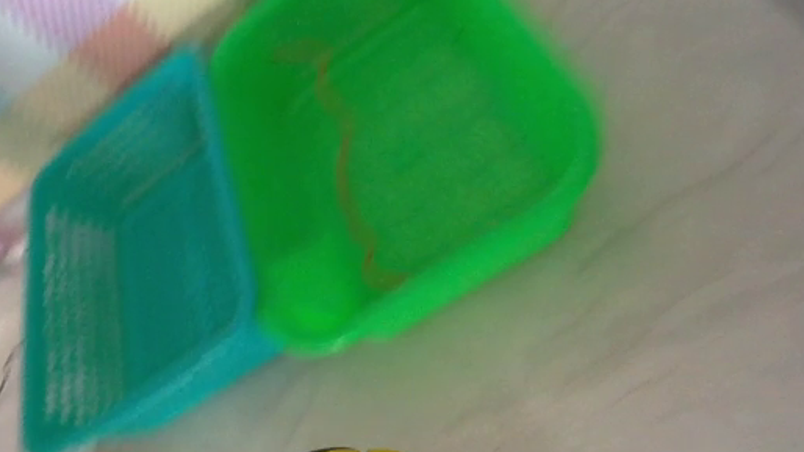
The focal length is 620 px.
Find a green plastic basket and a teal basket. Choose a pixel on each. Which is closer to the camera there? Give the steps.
Green plastic basket: pixel (412, 136), depth ≈ 54.9 cm
Teal basket: pixel (139, 327), depth ≈ 64.3 cm
Comparison: 54.9 < 64.3
Closer to the camera: green plastic basket
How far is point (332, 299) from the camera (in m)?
0.499
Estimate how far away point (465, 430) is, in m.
0.425
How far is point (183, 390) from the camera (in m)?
0.488
